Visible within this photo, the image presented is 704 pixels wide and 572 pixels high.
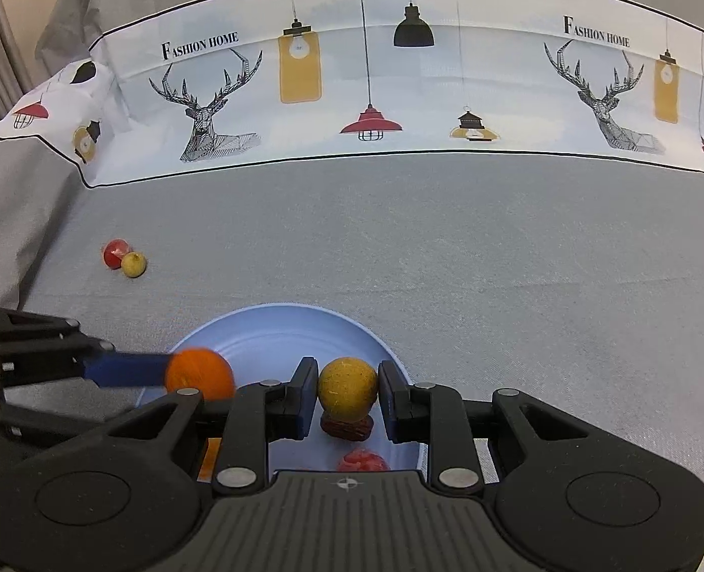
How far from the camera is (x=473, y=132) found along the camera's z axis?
44.7cm

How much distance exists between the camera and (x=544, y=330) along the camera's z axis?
0.265 m

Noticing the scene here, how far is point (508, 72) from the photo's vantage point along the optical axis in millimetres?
449

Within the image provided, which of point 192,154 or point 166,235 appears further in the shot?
point 192,154

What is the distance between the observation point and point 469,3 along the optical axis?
40.2 cm

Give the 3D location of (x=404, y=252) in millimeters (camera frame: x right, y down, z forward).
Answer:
(46, -29, 331)

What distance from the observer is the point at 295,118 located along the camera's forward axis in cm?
49.3

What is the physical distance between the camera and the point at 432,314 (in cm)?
28.8

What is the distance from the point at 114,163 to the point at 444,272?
1.732 feet

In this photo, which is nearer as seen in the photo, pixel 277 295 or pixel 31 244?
pixel 277 295

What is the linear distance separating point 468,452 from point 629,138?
583mm

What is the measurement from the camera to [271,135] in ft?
1.599

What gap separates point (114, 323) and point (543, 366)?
0.378 metres

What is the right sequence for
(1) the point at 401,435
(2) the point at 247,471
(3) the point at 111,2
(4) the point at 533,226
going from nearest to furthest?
(2) the point at 247,471
(1) the point at 401,435
(4) the point at 533,226
(3) the point at 111,2

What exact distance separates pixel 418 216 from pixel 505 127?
0.221m

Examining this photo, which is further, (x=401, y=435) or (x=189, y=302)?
(x=189, y=302)

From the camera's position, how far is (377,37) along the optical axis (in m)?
0.447

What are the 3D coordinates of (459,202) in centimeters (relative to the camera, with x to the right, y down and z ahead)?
(10.9, -8.4, 36.5)

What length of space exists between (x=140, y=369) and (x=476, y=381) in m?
0.212

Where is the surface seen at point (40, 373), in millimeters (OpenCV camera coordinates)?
(-141, 40, 124)

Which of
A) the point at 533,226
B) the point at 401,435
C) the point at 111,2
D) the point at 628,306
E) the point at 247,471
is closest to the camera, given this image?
the point at 247,471

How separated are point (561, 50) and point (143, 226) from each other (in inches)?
24.64

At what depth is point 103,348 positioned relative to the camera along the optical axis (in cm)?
15.7
